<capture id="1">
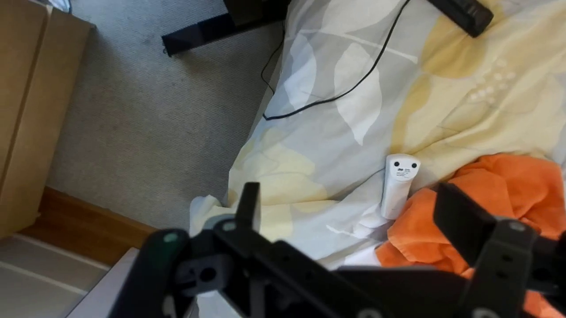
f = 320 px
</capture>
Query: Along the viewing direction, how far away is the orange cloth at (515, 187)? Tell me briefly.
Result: Looks like 64.0 cm.
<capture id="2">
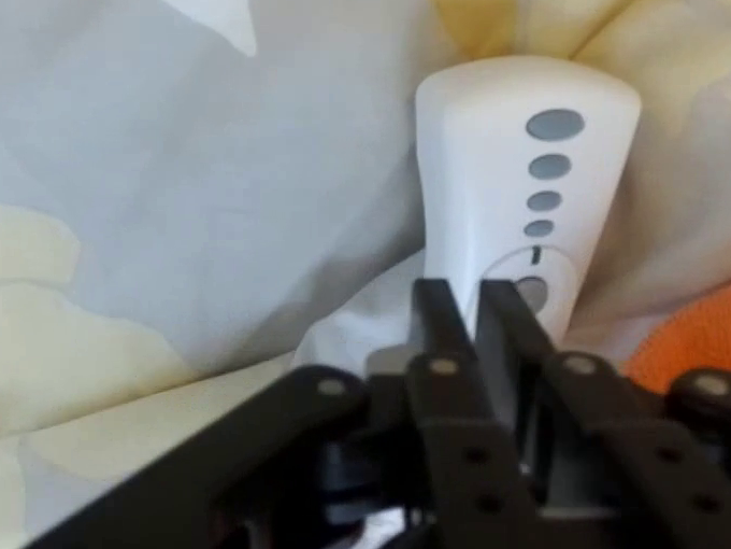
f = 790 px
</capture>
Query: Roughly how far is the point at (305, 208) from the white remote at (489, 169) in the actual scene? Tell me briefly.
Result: Straight line: 7.5 cm.
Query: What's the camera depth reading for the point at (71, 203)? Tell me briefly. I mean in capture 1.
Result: The camera is 135.6 cm from the point at (71, 203).
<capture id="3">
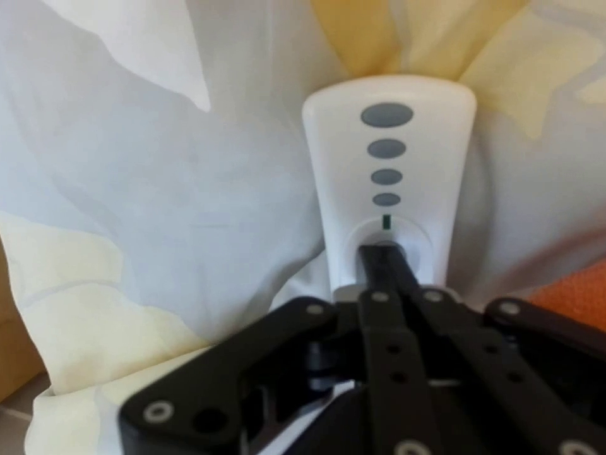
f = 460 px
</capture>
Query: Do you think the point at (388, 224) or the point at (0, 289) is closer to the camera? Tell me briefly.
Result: The point at (388, 224) is nearer the lens.
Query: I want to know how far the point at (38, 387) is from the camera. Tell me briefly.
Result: 131.4 cm, roughly.
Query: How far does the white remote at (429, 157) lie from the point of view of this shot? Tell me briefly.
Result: I'd estimate 15.2 cm.
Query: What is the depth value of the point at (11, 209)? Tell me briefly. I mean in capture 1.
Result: I'd estimate 115.3 cm.
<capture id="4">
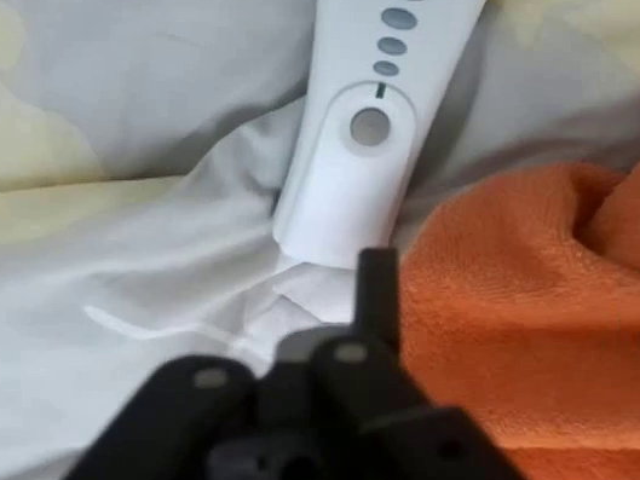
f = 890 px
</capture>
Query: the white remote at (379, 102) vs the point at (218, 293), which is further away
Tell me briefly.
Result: The more distant is the point at (218, 293).
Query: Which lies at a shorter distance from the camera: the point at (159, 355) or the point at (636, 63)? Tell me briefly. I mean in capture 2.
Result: The point at (636, 63) sits closer.
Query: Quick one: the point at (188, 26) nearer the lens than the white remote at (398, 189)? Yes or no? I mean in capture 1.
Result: No
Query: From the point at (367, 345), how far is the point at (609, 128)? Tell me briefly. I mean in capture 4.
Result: It's about 22.0 cm.
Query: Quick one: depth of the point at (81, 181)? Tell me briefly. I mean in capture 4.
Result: About 37.6 cm from the camera.
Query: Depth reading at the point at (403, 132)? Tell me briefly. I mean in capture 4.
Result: About 32.9 cm from the camera.
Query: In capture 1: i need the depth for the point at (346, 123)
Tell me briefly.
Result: Depth: 60.8 cm.
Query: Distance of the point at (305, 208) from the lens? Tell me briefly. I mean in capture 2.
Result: Close to 25.7 cm.
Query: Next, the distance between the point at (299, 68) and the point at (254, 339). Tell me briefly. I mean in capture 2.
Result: Around 9.9 cm, point to point.
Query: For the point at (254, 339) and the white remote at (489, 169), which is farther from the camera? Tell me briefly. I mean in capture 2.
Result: The point at (254, 339), it's more distant.
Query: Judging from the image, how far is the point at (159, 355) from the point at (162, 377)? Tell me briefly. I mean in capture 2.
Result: About 0.9 cm, straight-line.
